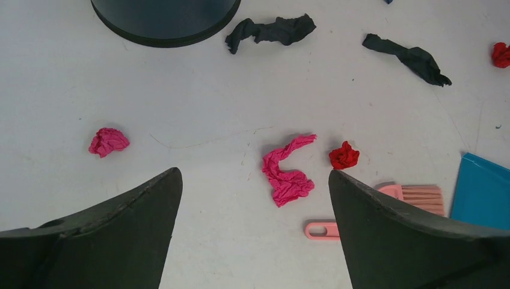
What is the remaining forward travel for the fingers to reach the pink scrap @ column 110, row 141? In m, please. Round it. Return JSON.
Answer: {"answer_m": 0.12}
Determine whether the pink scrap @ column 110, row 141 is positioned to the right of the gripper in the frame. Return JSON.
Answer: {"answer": false}
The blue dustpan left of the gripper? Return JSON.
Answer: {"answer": false}
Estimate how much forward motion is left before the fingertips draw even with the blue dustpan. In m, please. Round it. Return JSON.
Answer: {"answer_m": 0.07}
